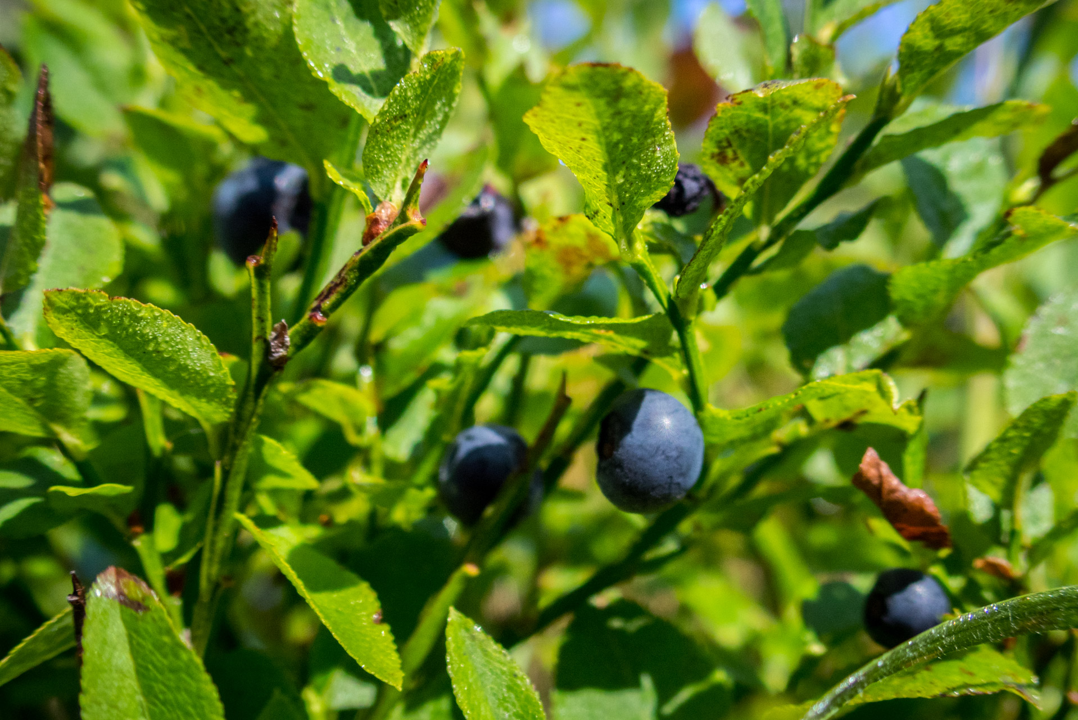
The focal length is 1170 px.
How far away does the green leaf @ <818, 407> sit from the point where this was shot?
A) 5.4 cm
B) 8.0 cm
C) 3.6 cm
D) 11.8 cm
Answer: B) 8.0 cm
